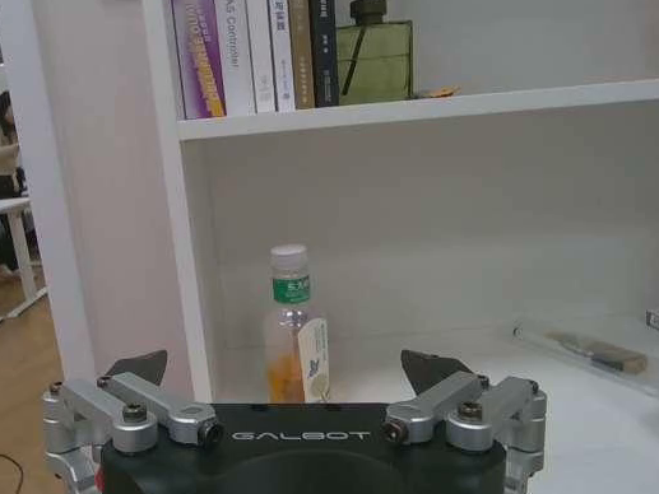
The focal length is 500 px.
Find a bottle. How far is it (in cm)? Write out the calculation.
Pixel: (296, 334)
Opposite edges: (265, 325), (325, 322)
Apparent span = √((325 − 265)² + (325 − 322)²) = 60 px
Actual span ≈ 6.5 cm
Distance = focal length × actual span ÷ apparent span = 500 × 6.5 ÷ 60 = 54.2 cm
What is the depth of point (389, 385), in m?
0.64
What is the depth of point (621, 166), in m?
0.72
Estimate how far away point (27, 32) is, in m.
0.67
